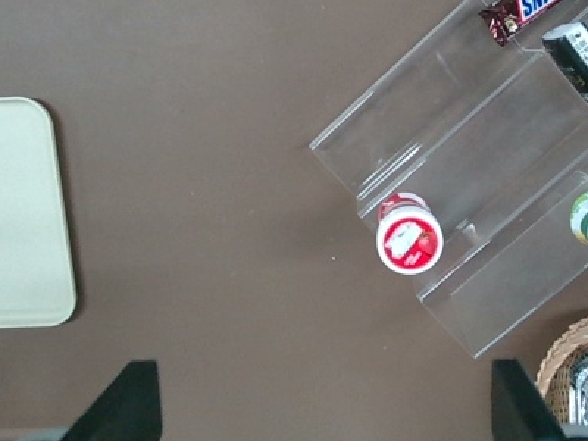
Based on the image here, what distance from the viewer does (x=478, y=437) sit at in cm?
67.9

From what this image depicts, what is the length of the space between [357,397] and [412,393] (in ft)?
0.20

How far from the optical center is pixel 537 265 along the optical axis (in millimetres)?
542

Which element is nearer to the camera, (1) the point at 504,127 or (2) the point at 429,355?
(1) the point at 504,127

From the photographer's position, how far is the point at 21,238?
0.68 meters

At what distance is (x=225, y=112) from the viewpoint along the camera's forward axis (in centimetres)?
61.2

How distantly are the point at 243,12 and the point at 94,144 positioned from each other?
0.21 meters

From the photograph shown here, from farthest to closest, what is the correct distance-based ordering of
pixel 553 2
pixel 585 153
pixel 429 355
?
pixel 429 355, pixel 585 153, pixel 553 2

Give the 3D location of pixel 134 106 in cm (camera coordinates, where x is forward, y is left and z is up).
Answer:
(62.5, 16.5, 12.0)

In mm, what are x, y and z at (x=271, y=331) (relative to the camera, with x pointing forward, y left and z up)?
(668, 24, -122)

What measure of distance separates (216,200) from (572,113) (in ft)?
1.26

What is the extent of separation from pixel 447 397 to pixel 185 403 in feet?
0.97

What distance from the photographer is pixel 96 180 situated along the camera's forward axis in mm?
651

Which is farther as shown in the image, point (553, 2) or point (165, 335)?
point (165, 335)

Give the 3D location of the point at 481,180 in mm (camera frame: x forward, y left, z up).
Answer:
(596, -197, 42)

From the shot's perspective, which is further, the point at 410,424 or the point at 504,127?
the point at 410,424

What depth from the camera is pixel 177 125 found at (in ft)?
2.04

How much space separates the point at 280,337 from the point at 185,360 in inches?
4.31

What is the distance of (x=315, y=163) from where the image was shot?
24.20 inches

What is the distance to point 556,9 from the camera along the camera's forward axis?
20.65 inches

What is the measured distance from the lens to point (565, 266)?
52.9 cm

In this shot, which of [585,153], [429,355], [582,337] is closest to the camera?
[585,153]

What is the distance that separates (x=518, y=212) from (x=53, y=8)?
1.698 ft
